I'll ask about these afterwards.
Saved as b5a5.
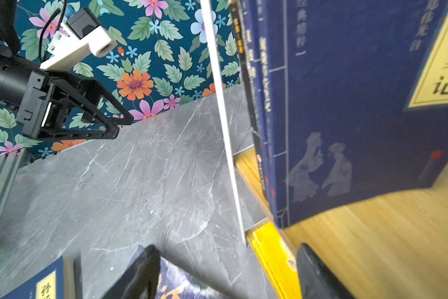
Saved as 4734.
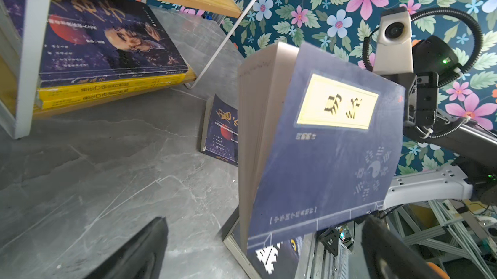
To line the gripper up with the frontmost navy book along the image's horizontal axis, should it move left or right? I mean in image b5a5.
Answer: Right.
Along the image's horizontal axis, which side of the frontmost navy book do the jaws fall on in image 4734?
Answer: Left.
